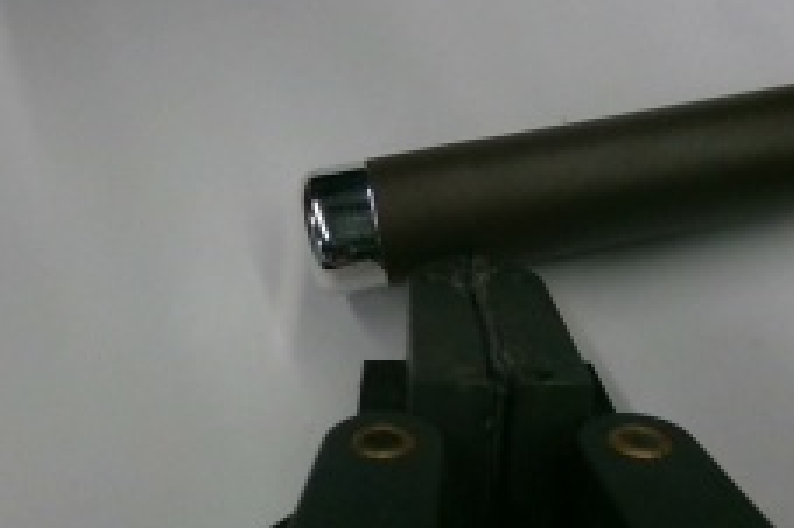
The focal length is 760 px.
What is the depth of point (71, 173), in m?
0.135
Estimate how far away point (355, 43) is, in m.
0.140
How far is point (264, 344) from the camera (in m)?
0.118
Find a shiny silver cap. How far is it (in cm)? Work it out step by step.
Pixel: (341, 218)
Opposite edges: (334, 169), (350, 283)
Apparent size = √((350 - 334)² + (283 - 169)²) = 115 px
Actual size ≈ 1.5 cm
Distance = focal length · actual size / apparent size = 760 · 1.5 / 115 = 9.9 cm
